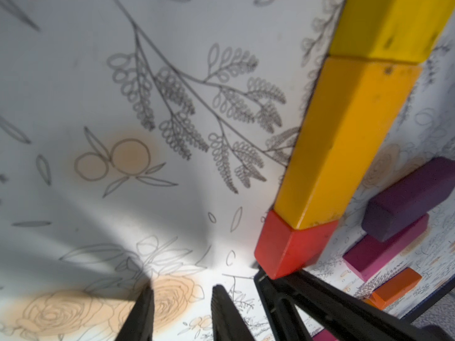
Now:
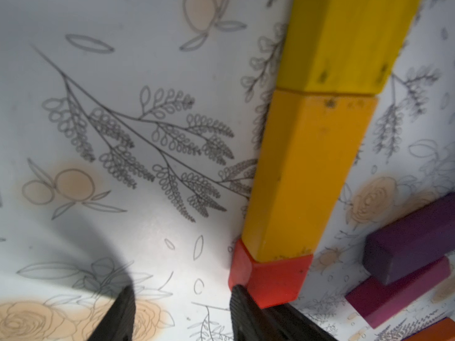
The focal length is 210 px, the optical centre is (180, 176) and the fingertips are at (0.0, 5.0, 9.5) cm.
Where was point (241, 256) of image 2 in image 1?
[274, 226]
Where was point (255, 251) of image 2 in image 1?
[294, 219]
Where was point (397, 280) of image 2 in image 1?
[391, 236]
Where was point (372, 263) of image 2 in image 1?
[371, 224]
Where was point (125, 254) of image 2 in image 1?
[170, 230]
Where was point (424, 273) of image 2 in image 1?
[410, 229]
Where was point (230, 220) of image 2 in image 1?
[268, 190]
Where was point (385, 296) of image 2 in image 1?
[379, 252]
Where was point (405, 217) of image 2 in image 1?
[400, 180]
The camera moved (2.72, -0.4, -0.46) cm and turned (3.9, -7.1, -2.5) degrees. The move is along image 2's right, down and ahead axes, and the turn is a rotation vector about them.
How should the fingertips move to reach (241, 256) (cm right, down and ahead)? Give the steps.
In image 1: (274, 226)
Lens distortion: small
With the camera's turn undone = (274, 226) rotated by (-3.9, 7.1, 2.5) degrees = (307, 250)
Shift in x = 307 - 241 = 66 px
Pixels from centre = 307 - 180 = 127 px
Depth = (focal length * move right - pixels from centre * move ahead) / shift = (210 * 2.72 - 127 * (-0.46)) / 66 = (571.2 - (-58.42)) / 66 = 629.62 / 66 = 9.5 cm
Right of the camera ≈ 2.8 cm
Down from the camera ≈ 3.4 cm
Offset = (right, down, depth) - fingertips = (2.8, 3.4, 9.5) - (0.0, 5.0, 9.5) = (2.8, -1.6, 0.0) cm
Between the fingers? maybe
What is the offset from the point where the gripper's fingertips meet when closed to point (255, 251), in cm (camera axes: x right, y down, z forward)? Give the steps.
In image 1: (294, 219)
Lens distortion: small
With the camera's turn undone = (294, 219) rotated by (-3.9, 7.1, 2.5) degrees = (330, 244)
Shift in x = 330 - 255 = 75 px
Pixels from centre = 330 - 180 = 150 px
Depth = (focal length * move right - pixels from centre * move ahead) / shift = (210 * 2.72 - 150 * (-0.46)) / 75 = (571.2 - (-69)) / 75 = 640.2 / 75 = 8.5 cm
Right of the camera ≈ 3.0 cm
Down from the camera ≈ 2.9 cm
Offset = (right, down, depth) - fingertips = (3.0, 2.9, 8.5) - (0.0, 5.0, 9.5) = (3.0, -2.1, -1.0) cm
Between the fingers? no
